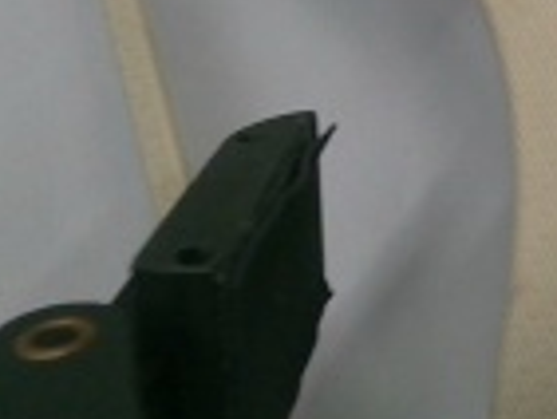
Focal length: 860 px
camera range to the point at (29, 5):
16.0 centimeters.
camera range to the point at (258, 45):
14.9 centimeters.
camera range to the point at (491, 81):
13.7 centimeters.
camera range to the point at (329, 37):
14.6 centimeters.
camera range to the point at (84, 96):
15.1 centimeters.
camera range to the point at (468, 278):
12.7 centimeters.
